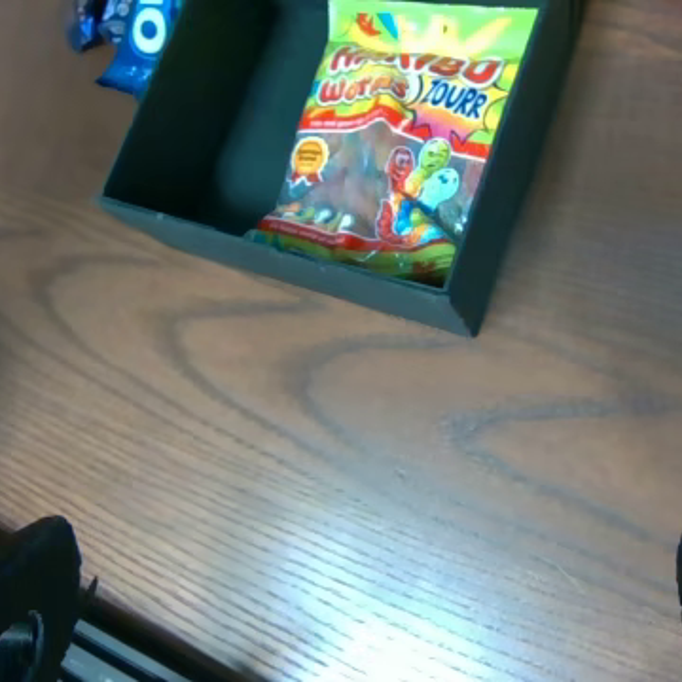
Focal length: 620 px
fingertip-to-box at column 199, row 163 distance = 335 mm
